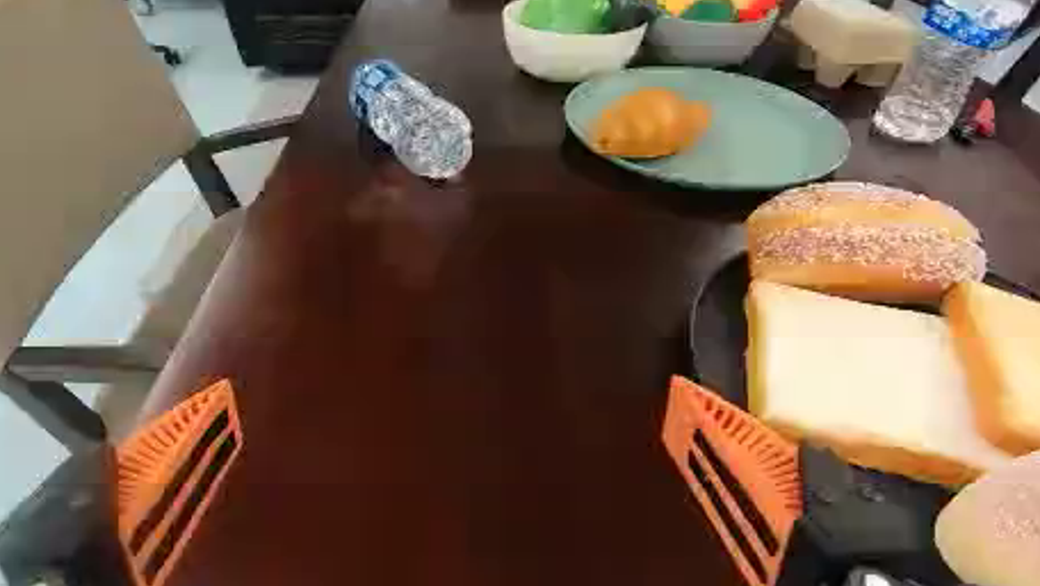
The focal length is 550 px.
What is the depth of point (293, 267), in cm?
37.1
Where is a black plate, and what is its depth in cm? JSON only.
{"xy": [717, 334], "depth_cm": 32.0}
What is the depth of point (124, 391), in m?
0.627
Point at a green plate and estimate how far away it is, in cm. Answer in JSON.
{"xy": [774, 137], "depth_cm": 51.2}
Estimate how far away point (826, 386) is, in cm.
27.0
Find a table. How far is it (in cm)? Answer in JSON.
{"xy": [464, 334], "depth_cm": 32.7}
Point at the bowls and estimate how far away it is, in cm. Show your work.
Position in the image: (566, 53)
Edges: (505, 32), (627, 60)
Size in pixels = sqrt((627 - 505)**2 + (60 - 32)**2) = 125 px
Actual size ~ 13.8 cm
Depth = focal length * actual size / size in pixels = 550 * 13.8 / 125 = 60.7 cm
